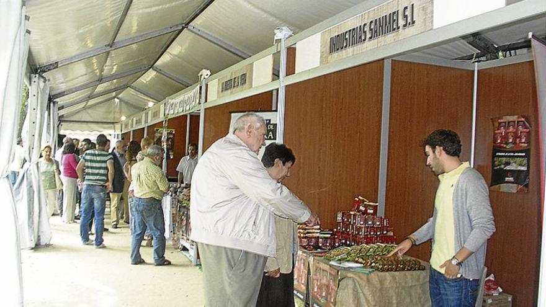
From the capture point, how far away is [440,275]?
282cm

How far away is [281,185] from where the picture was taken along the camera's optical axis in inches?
110

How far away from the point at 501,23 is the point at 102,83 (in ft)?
34.9

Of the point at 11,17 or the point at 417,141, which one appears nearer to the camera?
the point at 11,17

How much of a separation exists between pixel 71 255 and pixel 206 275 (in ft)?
14.9

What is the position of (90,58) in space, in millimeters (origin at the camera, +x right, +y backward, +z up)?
(-2960, -8055, 1538)

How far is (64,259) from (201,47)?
3.79 metres

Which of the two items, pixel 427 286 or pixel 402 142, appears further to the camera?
pixel 402 142

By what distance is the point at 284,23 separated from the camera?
5809mm

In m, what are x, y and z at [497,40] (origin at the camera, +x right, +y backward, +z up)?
(1.73, -3.84, 0.87)

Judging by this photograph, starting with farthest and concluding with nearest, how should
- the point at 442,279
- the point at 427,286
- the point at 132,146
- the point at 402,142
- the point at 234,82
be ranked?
the point at 132,146 > the point at 234,82 > the point at 402,142 > the point at 427,286 > the point at 442,279

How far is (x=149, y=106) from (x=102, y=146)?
4.78m

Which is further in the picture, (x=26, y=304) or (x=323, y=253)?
(x=26, y=304)

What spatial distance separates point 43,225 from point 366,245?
5.52m

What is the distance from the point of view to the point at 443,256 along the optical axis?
2.80 meters

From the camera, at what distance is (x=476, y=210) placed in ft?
8.63

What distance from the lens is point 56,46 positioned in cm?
624

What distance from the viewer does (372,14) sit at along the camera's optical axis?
9.31 feet

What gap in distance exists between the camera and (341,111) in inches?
167

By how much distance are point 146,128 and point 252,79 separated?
26.7ft

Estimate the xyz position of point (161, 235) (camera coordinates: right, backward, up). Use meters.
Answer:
(-1.41, -6.29, -1.04)

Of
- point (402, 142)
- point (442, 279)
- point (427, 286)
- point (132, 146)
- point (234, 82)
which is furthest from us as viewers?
point (132, 146)

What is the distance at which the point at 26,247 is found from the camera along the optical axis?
6883mm
